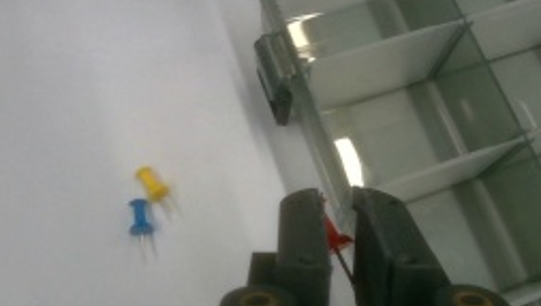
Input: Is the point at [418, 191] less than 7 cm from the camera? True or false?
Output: False.
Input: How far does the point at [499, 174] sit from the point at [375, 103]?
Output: Roughly 5.8 cm.
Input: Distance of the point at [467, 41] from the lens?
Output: Roughly 17.0 cm.
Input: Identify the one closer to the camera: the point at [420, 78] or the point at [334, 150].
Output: The point at [334, 150].
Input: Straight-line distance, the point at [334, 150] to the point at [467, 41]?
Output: Roughly 6.9 cm.
